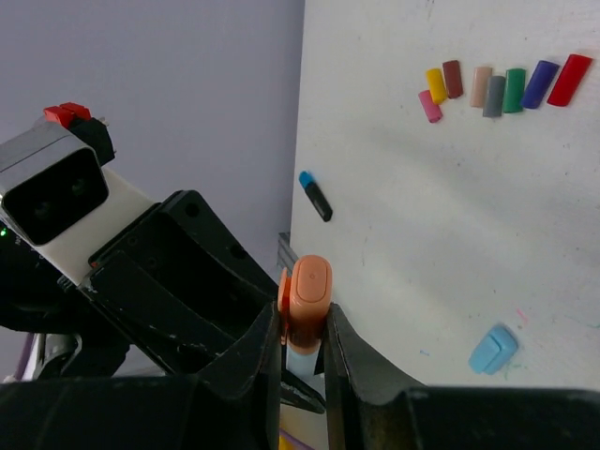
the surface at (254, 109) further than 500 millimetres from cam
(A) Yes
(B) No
(A)

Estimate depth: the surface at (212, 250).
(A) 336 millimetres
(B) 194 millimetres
(B)

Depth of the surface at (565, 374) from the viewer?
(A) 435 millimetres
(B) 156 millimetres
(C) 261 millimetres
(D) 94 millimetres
(C)

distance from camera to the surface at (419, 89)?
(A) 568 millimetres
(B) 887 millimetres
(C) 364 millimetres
(C)

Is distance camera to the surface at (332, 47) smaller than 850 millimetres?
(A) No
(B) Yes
(B)

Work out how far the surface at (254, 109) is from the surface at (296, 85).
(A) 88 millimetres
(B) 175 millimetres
(A)

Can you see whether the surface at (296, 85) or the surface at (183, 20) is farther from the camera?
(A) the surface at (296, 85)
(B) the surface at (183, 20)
(A)

